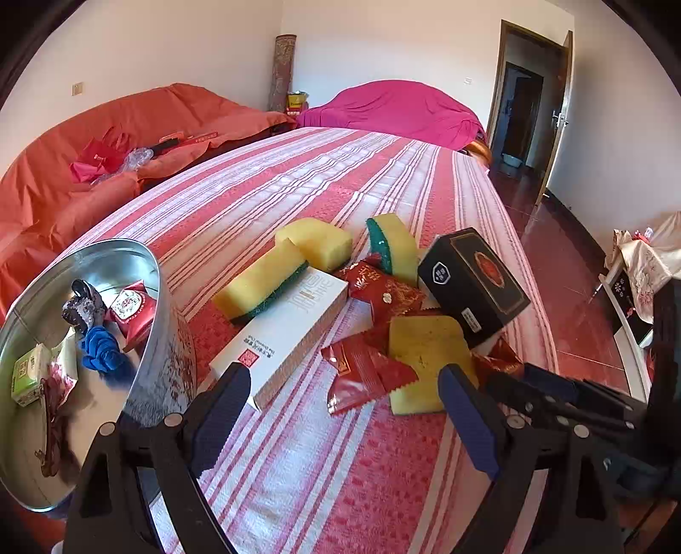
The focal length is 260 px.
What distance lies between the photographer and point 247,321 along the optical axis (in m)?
0.19

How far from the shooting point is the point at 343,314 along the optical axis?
22.4 cm

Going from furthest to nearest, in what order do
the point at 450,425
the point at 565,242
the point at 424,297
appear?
1. the point at 565,242
2. the point at 424,297
3. the point at 450,425

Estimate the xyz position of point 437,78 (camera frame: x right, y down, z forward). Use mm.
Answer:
(1037, -2368, 2012)

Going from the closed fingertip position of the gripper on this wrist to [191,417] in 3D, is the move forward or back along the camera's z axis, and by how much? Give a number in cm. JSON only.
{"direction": "back", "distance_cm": 6.1}

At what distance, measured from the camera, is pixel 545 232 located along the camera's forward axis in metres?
1.70

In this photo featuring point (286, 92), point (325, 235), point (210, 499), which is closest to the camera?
point (210, 499)

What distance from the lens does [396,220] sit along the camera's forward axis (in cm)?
24.4

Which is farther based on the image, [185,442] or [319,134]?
[319,134]

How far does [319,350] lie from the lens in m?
0.20

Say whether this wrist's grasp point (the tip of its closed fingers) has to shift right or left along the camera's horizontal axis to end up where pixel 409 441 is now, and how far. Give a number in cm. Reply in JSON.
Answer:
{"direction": "right", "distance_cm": 4.3}

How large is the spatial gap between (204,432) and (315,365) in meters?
0.12

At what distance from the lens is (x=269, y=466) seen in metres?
0.13

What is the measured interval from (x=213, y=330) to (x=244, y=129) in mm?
1646

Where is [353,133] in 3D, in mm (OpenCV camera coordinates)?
(42, -642, 906)

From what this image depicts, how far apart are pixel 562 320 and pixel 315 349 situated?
1356 mm

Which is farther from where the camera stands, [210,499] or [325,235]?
[325,235]

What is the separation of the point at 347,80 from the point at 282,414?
11.209ft

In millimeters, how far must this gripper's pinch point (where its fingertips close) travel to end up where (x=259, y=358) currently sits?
60

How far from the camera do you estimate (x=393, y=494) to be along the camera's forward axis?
4.75 inches

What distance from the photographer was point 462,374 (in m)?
0.10

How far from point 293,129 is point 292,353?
81.28 inches

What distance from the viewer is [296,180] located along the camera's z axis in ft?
1.49

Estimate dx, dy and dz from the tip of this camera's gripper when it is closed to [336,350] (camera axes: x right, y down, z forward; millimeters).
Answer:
(-4, 2, 36)

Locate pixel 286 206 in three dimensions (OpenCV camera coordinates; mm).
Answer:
(-85, -131, 372)

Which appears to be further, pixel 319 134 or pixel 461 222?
pixel 319 134

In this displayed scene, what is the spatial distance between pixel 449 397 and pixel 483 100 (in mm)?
3253
